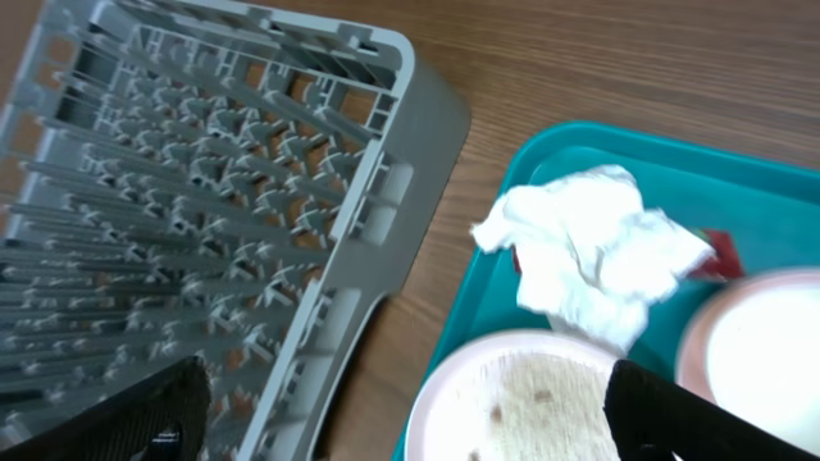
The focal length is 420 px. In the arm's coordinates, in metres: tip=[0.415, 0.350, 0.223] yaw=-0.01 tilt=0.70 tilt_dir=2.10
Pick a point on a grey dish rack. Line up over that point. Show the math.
Grey dish rack: pixel (235, 133)
Where the gripper would land: (531, 322)
Error right in the image ~ -0.295 m
Error up in the image ~ 0.185 m
Image right, in the arm's axes = (cos(yaw), sin(yaw)) = (cos(-0.01), sin(-0.01)) = (1.000, -0.010)
Image up, in the arm's axes = (-sin(yaw), cos(yaw)) = (0.010, 1.000)
Move = error right * image right + error up * image up = -0.295 * (1.000, -0.010) + 0.185 * (0.010, 1.000) = (-0.293, 0.188) m
New position = tip + move = (0.415, 0.350) + (-0.293, 0.188) = (0.122, 0.538) m
Distance to move = sqrt((-0.293)**2 + 0.188**2) = 0.348 m
Already lined up (within 0.02 m)? 0.348 >= 0.02, so no
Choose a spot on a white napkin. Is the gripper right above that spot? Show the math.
White napkin: pixel (605, 251)
Where the gripper would land: (531, 322)
Error right in the image ~ 0.050 m
Error up in the image ~ 0.045 m
Image right, in the arm's axes = (cos(yaw), sin(yaw)) = (cos(-0.01), sin(-0.01)) = (1.000, -0.010)
Image up, in the arm's axes = (-sin(yaw), cos(yaw)) = (0.010, 1.000)
Move = error right * image right + error up * image up = 0.050 * (1.000, -0.010) + 0.045 * (0.010, 1.000) = (0.050, 0.044) m
New position = tip + move = (0.415, 0.350) + (0.050, 0.044) = (0.465, 0.394) m
Distance to move = sqrt(0.050**2 + 0.044**2) = 0.067 m
Lined up (within 0.02 m)? 0.067 >= 0.02, so no
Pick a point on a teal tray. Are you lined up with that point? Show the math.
Teal tray: pixel (719, 190)
Where the gripper would land: (531, 322)
Error right in the image ~ 0.121 m
Error up in the image ~ 0.087 m
Image right, in the arm's axes = (cos(yaw), sin(yaw)) = (cos(-0.01), sin(-0.01)) = (1.000, -0.010)
Image up, in the arm's axes = (-sin(yaw), cos(yaw)) = (0.010, 1.000)
Move = error right * image right + error up * image up = 0.121 * (1.000, -0.010) + 0.087 * (0.010, 1.000) = (0.122, 0.086) m
New position = tip + move = (0.415, 0.350) + (0.122, 0.086) = (0.537, 0.436) m
Distance to move = sqrt(0.122**2 + 0.086**2) = 0.149 m
Lined up (within 0.02 m)? 0.149 >= 0.02, so no
